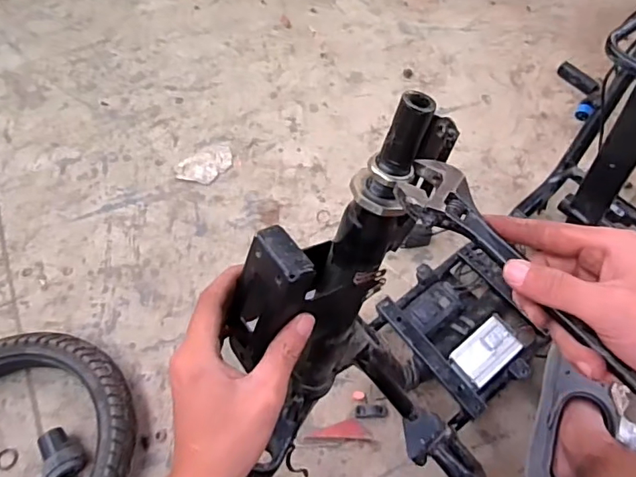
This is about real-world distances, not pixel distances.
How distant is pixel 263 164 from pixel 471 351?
1.887ft

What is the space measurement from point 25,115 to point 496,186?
41.58 inches

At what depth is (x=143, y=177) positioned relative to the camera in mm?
1101

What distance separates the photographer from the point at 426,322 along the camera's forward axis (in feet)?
2.790

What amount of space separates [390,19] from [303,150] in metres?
0.489

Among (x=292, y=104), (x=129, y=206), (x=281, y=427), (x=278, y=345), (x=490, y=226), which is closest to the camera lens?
(x=490, y=226)

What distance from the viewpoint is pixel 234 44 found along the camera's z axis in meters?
1.301

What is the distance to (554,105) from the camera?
1.144 metres

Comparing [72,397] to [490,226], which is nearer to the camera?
[490,226]

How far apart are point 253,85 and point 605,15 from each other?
986 mm

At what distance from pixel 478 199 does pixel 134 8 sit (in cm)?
103.1

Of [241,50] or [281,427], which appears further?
[241,50]

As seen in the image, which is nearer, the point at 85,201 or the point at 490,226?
the point at 490,226

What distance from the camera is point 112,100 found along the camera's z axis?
121.9cm

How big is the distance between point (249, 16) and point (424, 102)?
1.176 metres

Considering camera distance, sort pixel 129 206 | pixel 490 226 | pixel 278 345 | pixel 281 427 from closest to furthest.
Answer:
pixel 490 226 → pixel 278 345 → pixel 281 427 → pixel 129 206

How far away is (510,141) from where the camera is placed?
109.9cm

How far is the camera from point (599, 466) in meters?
0.518

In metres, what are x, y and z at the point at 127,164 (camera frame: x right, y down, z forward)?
(-0.400, -0.160, 1.117)

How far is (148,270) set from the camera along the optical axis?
3.235 feet

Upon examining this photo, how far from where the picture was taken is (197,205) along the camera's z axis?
1.063m

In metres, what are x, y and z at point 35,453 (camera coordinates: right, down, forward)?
(-0.427, 0.325, 0.854)

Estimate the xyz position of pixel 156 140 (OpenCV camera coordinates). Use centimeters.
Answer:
(-35.0, -21.7, 114.6)
